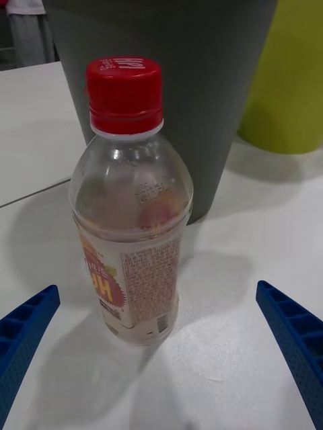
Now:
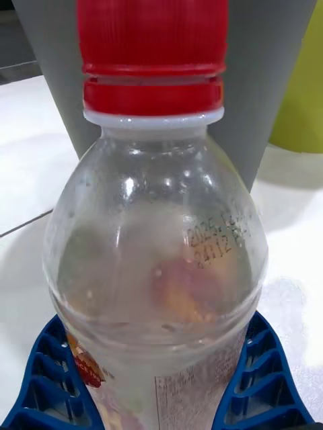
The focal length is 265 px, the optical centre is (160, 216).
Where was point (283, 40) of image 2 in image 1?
[236, 68]
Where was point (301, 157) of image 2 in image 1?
[271, 156]
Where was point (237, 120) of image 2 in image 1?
[204, 120]
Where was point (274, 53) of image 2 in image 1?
[229, 76]
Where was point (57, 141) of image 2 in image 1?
[62, 126]
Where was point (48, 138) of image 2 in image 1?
[54, 123]
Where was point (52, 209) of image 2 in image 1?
[56, 184]
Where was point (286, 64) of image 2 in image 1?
[240, 83]
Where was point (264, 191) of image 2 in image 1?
[235, 181]
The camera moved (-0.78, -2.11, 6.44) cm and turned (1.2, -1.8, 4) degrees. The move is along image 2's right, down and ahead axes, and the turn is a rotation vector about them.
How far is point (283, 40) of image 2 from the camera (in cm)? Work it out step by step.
Match in image 1: (236, 68)
Lens distortion: small
Corrected for the turn = (236, 68) rotated by (-1.2, 1.8, -4) degrees = (234, 69)
Shift in x = 234 - 283 = -49 px
Pixels from centre = 234 - 160 = 74 px
Depth = (focal length * move right - pixels from centre * move ahead) / shift = (265 * (-0.78) - 74 * 6.44) / (-49) = (-206.7 - 476.56) / (-49) = -683.26 / (-49) = 13.9 cm
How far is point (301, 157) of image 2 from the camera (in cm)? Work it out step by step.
Match in image 1: (271, 156)
Lens distortion: small
Corrected for the turn = (271, 156) rotated by (-1.2, 1.8, -4) degrees = (276, 153)
Shift in x = 276 - 301 = -25 px
Pixels from centre = 276 - 160 = 116 px
Depth = (focal length * move right - pixels from centre * move ahead) / shift = (265 * (-0.78) - 116 * 6.44) / (-25) = (-206.7 - 747.04) / (-25) = -953.74 / (-25) = 38.1 cm
